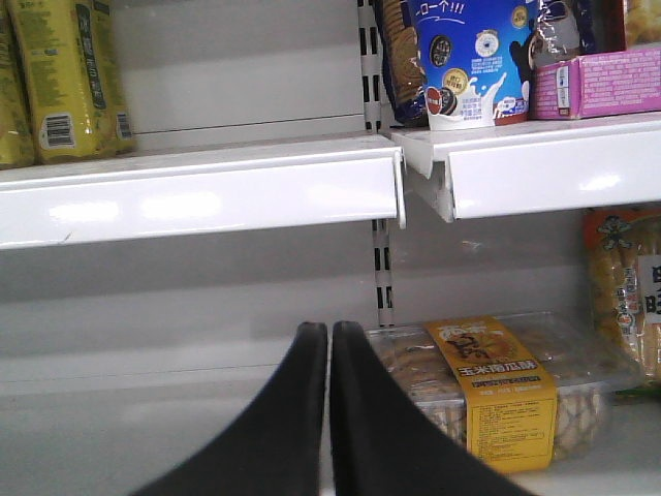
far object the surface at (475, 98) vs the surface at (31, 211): surface at (475, 98)
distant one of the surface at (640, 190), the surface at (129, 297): surface at (129, 297)
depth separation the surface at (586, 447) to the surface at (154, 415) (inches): 6
